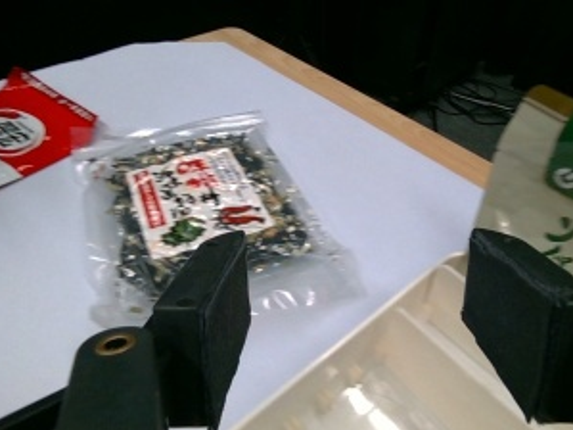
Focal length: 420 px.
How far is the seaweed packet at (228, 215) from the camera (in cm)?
33.8
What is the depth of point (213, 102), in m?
0.497
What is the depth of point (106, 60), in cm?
55.5
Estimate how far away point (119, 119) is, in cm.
46.2
